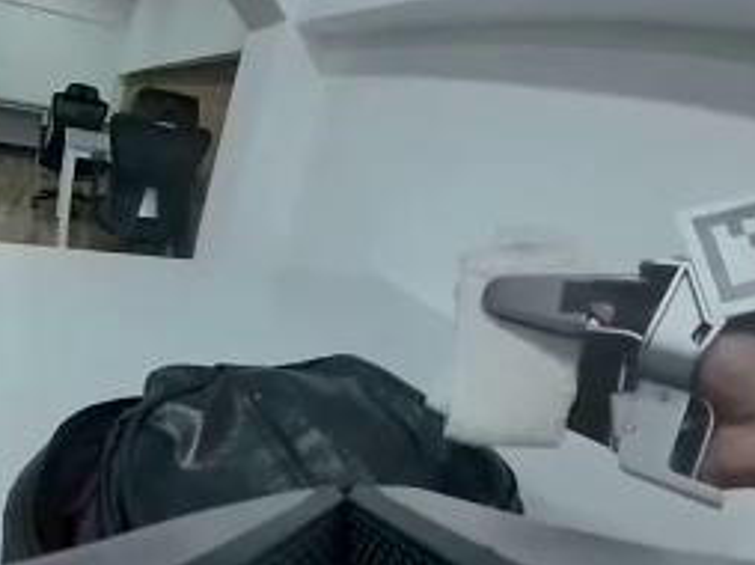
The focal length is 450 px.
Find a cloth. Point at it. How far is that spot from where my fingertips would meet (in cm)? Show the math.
Where the fingertips would meet: pixel (374, 479), depth: about 11.0 cm
Cloth: pixel (506, 391), depth: about 26.0 cm
Ahead = object depth - fingertip depth = 26.0 - 11.0 = 15.0 cm
Right of the fingertips: about 9.2 cm
Down from the fingertips: about 1.9 cm
Total distance = sqrt(ahead^2 + right^2 + down^2) = sqrt(15.0^2 + 9.2^2 + 1.9^2) = 17.7 cm
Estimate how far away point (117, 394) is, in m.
0.435
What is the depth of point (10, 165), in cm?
452.2
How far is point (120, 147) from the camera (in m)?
2.041
